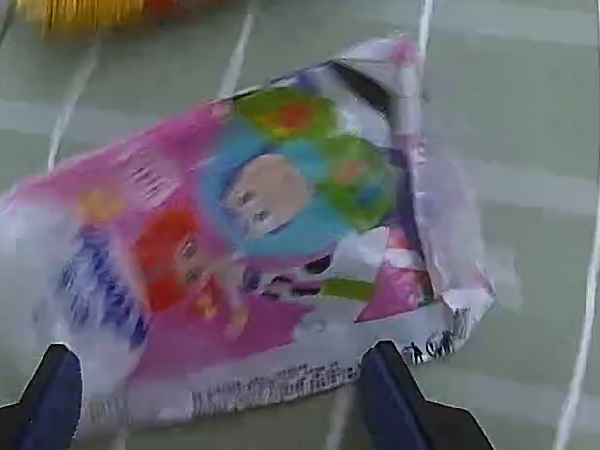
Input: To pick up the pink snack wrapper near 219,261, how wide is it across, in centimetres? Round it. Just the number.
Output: 7
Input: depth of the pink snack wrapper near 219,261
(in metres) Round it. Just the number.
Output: 0.13
